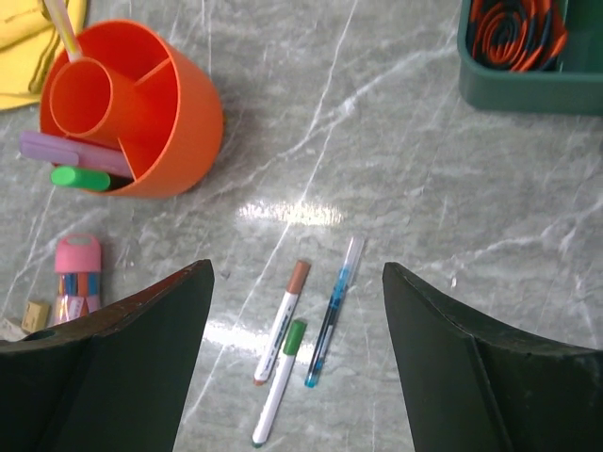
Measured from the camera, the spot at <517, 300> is 29.6cm away.
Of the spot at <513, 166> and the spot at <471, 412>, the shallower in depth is the spot at <471, 412>.
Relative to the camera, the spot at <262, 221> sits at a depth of 36.5cm.
